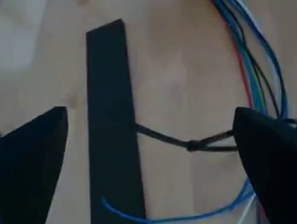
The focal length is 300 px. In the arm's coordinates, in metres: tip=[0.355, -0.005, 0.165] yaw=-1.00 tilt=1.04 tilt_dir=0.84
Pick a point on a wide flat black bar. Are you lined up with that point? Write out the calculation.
Wide flat black bar: pixel (116, 122)
Going straight down, the gripper lands at: (224, 204)
Gap right in the picture ≈ -0.092 m
Gap up in the picture ≈ 0.086 m
Picture right, in the arm's axes = (cos(yaw), sin(yaw)) = (cos(-1.00), sin(-1.00)) = (0.540, -0.841)
Picture up, in the arm's axes = (-sin(yaw), cos(yaw)) = (0.841, 0.540)
Move = gap right × picture right + gap up × picture up = -0.092 × (0.540, -0.841) + 0.086 × (0.841, 0.540) = (0.023, 0.124) m
Goal = tip + move = (0.355, -0.005) + (0.023, 0.124) = (0.378, 0.119) m
Length of the move = √(0.023² + 0.124²) = 0.126 m
Lined up (within 0.02 m)? 0.126 ≥ 0.02, so no
